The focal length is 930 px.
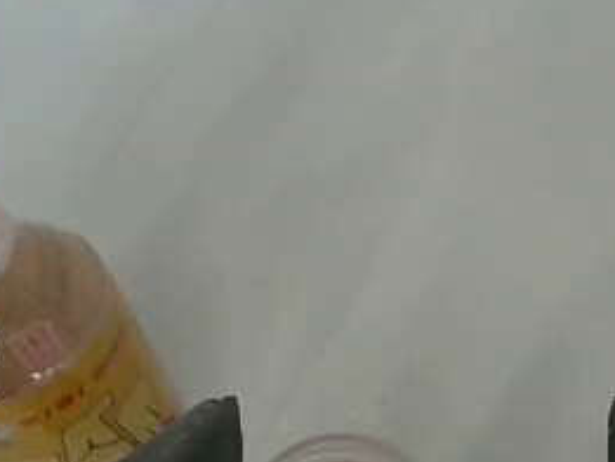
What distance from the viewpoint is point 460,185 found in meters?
0.460

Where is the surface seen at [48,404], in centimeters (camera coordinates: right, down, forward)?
(-7.1, 4.8, 26.3)

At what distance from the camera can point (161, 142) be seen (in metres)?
0.506

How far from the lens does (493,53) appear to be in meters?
0.515

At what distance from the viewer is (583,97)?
0.486 metres

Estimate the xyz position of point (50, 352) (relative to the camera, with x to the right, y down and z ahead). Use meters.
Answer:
(-0.069, 0.033, 0.258)

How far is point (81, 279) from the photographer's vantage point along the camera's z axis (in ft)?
0.887

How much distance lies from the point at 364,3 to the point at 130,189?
7.06 inches

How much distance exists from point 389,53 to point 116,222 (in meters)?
0.177

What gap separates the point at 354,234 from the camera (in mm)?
450

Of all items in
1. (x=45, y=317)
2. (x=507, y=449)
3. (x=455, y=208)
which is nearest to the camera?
(x=45, y=317)

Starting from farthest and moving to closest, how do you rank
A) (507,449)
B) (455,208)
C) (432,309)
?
1. (455,208)
2. (432,309)
3. (507,449)

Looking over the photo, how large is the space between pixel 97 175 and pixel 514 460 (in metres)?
0.262

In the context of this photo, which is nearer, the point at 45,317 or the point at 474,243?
the point at 45,317

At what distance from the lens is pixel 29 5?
0.593 meters

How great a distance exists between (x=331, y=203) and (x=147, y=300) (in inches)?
3.94

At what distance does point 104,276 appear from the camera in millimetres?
284

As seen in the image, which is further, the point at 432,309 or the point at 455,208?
the point at 455,208

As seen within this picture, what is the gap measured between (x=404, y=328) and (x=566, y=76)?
182 millimetres

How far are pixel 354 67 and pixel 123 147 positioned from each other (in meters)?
0.132

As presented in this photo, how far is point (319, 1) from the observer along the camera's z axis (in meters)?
0.561

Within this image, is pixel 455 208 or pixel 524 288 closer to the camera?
pixel 524 288

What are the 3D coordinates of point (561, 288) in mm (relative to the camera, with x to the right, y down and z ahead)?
(117, 26, 414)
